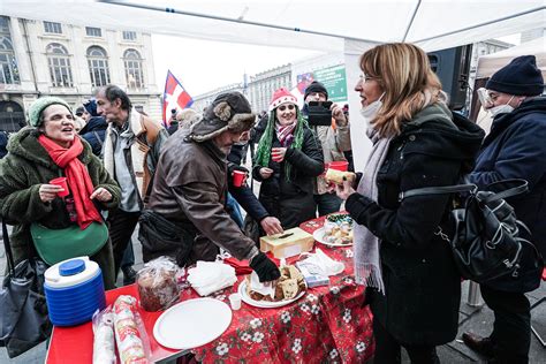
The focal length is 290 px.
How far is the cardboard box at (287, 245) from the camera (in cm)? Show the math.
Endpoints: (261, 250), (312, 235)
Actual size ≈ 32.9 cm
Size in the image = sqrt((312 - 261)^2 + (250 - 235)^2) = 53 px
Depth = focal length * actual size / size in the image = 290 * 32.9 / 53 = 180.0 cm
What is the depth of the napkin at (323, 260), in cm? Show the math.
Endpoints: (311, 254), (341, 273)
Actual size ≈ 19.5 cm
Size in the image = sqrt((341 - 311)^2 + (273 - 254)^2) = 36 px
Depth = focal length * actual size / size in the image = 290 * 19.5 / 36 = 157.1 cm
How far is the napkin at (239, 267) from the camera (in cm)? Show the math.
Endpoints: (223, 259), (251, 271)
Actual size ≈ 17.1 cm
Size in the image = sqrt((251 - 223)^2 + (271 - 259)^2) = 30 px
Depth = focal length * actual size / size in the image = 290 * 17.1 / 30 = 165.3 cm
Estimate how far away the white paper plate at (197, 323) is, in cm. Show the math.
Endpoints: (153, 336), (231, 310)
Actual size ≈ 33.7 cm
Size in the image = sqrt((231 - 153)^2 + (336 - 310)^2) = 82 px
Depth = focal length * actual size / size in the image = 290 * 33.7 / 82 = 119.2 cm
